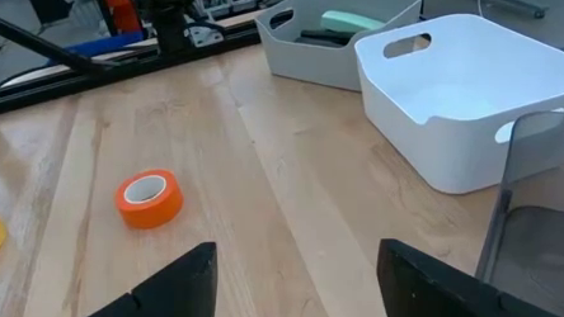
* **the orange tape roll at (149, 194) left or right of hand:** left
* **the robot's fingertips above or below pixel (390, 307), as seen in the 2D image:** above
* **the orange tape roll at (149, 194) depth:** 16.0 in
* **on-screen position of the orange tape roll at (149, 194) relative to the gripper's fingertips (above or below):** above
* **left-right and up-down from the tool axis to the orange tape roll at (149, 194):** left by 4.6 in, then down by 3.8 in
